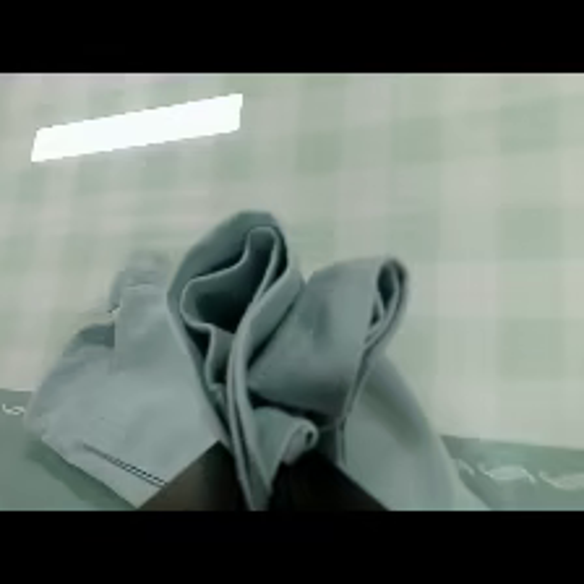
<question>Given the spot at pixel (204, 126) and the spot at pixel (582, 241), return the one closer to the camera.
A. the spot at pixel (204, 126)
B. the spot at pixel (582, 241)</question>
<answer>B</answer>
<question>What's the camera's distance to the spot at pixel (350, 160)?
A. 0.321 m
B. 0.463 m</question>
<answer>B</answer>
<question>Farther one, the spot at pixel (546, 421) or the spot at pixel (514, 131)?
A. the spot at pixel (546, 421)
B. the spot at pixel (514, 131)</question>
<answer>B</answer>
<question>Measure the spot at pixel (514, 131) to the spot at pixel (582, 241), straight line.
A. 0.042 m
B. 0.093 m</question>
<answer>B</answer>
<question>How far does the spot at pixel (415, 194) lie from the point of view of this shot?
A. 0.434 m
B. 0.719 m</question>
<answer>A</answer>
<question>From the camera, how far is the spot at pixel (426, 295)?
A. 0.250 m
B. 0.152 m
C. 0.410 m
D. 0.092 m</question>
<answer>C</answer>
